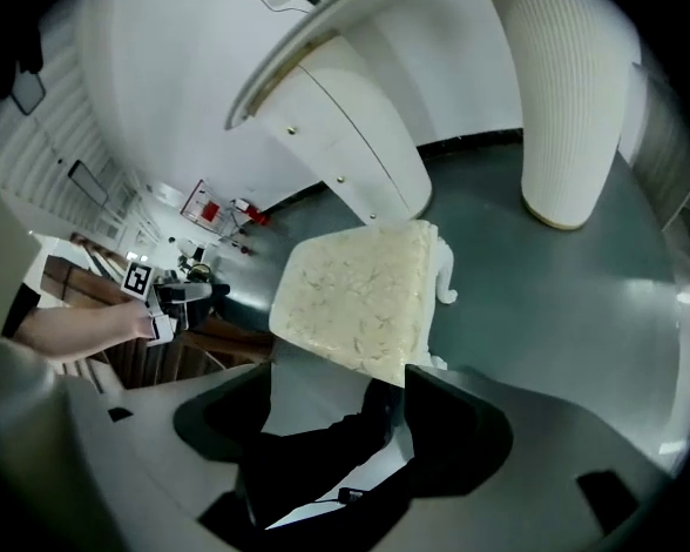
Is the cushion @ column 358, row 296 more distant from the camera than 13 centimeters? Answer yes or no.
Yes.
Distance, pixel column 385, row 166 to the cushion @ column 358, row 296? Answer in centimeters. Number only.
48
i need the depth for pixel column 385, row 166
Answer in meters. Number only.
0.52
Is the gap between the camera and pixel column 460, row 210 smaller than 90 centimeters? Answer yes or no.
Yes.
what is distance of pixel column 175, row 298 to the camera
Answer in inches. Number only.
8
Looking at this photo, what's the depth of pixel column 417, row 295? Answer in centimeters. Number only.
22
